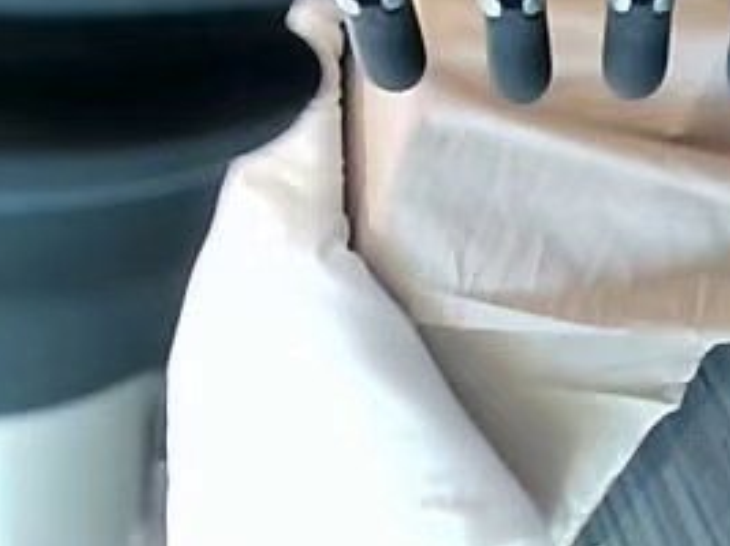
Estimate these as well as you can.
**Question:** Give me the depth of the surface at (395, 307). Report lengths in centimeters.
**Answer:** 57.2

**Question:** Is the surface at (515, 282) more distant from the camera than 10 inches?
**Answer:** yep

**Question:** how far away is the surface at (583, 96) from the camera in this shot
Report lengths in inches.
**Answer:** 19.1

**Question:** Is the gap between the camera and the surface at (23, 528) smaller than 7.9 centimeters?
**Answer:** nope

